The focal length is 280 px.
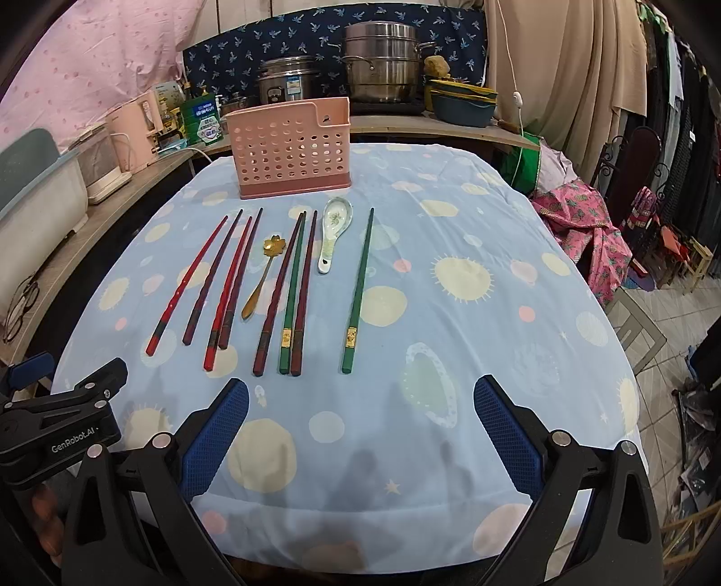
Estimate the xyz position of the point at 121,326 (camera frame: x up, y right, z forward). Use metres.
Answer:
(-0.027, -0.280, 0.235)

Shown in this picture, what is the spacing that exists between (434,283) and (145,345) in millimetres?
303

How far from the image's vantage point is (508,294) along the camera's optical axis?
10.16 inches

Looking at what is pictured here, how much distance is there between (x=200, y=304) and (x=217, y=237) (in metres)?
0.124

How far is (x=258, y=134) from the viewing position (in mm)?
331

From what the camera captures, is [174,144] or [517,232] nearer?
[517,232]

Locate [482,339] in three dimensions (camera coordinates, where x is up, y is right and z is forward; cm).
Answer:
(-3.1, 10.3, 22.4)

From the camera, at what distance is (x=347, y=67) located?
28.07 inches

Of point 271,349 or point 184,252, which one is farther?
point 184,252

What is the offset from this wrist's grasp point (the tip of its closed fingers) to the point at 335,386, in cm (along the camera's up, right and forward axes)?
(-2.4, -2.0, 7.0)

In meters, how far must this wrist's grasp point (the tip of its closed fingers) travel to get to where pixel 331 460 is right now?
0.075

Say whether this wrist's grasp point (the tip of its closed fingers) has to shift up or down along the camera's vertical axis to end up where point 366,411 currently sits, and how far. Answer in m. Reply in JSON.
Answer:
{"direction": "down", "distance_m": 0.039}

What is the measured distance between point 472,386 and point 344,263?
0.175 metres

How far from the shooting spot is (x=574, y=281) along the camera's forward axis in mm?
273

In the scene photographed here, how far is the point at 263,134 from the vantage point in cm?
33.3

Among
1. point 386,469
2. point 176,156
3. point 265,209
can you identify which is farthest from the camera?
point 176,156

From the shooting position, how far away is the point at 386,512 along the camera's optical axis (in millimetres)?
136

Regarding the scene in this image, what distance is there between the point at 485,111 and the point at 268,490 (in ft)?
3.314

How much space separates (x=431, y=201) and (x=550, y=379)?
0.290 m

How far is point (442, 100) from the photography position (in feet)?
2.262

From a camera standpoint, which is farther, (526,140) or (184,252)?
(526,140)

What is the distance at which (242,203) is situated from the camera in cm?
39.6

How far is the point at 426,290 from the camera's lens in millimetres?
263

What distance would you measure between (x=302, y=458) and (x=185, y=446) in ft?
0.373

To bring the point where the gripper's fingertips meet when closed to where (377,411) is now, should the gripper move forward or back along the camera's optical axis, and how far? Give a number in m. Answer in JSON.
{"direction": "forward", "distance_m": 0.055}

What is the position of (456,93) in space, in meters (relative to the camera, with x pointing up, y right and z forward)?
(0.635, 0.286, 0.635)

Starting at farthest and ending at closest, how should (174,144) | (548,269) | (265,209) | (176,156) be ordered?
1. (174,144)
2. (176,156)
3. (265,209)
4. (548,269)
